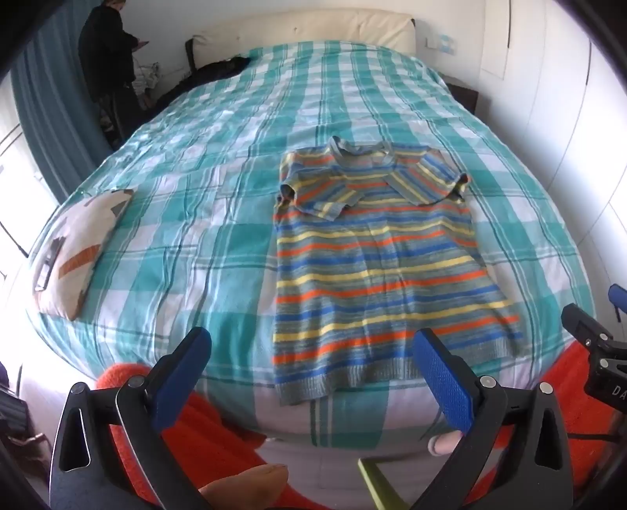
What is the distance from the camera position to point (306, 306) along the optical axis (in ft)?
1.035

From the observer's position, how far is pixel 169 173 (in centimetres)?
55.0

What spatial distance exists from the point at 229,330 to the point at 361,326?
0.173 metres

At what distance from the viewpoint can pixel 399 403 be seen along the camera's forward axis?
0.250 meters

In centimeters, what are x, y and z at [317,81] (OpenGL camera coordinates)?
(3.4, 91.5, -99.4)

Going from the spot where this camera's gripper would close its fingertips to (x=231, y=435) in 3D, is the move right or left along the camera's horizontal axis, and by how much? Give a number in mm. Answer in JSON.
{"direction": "left", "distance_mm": 91}

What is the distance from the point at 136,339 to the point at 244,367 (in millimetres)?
188

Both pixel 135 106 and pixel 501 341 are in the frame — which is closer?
pixel 501 341

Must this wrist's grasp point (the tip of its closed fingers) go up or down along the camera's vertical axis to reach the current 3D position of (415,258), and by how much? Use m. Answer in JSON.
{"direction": "up", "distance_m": 0.039}

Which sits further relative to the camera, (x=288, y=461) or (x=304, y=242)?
(x=288, y=461)

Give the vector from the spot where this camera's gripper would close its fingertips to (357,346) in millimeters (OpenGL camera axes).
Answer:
(56, -65, -137)

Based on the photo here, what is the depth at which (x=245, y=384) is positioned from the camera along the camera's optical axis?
275 millimetres

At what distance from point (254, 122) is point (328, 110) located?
25.5 centimetres

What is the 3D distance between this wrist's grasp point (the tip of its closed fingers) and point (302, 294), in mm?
196

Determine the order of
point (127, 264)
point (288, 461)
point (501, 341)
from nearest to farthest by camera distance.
point (501, 341) < point (127, 264) < point (288, 461)

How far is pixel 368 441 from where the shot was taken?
276 millimetres

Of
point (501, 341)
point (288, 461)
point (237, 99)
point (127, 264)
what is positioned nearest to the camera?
point (501, 341)

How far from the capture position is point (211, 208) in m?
0.451

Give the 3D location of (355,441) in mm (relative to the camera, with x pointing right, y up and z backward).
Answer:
(65, -260, -274)

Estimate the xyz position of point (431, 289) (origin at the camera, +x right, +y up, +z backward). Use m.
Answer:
(0.170, -0.041, -0.309)

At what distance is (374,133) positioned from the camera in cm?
56.1

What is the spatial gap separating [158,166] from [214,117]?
1.223 ft

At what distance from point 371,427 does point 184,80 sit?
2.094 metres

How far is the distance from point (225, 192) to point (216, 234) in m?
0.120

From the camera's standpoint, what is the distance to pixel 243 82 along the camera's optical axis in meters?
1.110

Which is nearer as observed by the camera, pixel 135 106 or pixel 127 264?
pixel 127 264

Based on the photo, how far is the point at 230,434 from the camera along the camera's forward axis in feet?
0.708
